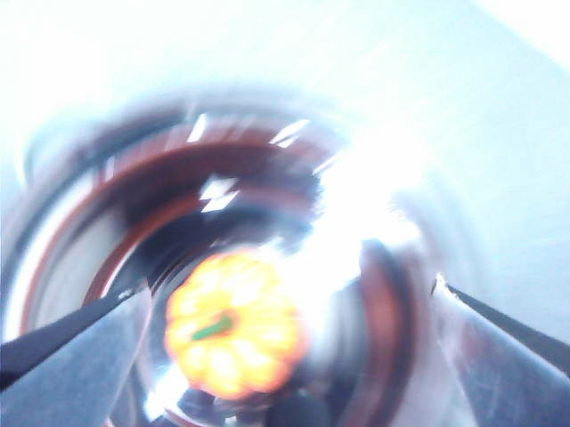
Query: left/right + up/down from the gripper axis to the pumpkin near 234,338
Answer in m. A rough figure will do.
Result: Shift 0.03 metres left and 0.08 metres down.
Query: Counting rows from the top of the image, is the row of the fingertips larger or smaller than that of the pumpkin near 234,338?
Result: The row number is smaller for the fingertips.
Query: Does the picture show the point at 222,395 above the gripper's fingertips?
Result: No.
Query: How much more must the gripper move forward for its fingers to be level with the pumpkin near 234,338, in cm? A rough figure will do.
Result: Roughly 7 centimetres ahead of the tips.
